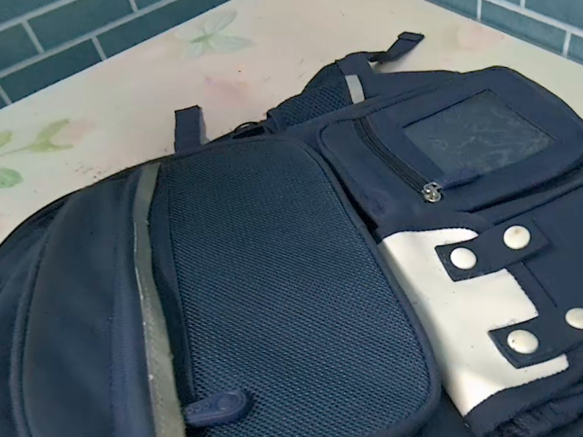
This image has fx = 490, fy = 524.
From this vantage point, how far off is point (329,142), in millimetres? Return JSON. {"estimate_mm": 360}
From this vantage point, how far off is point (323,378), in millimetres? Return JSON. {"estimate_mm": 197}
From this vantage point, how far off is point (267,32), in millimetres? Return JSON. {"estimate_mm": 656}
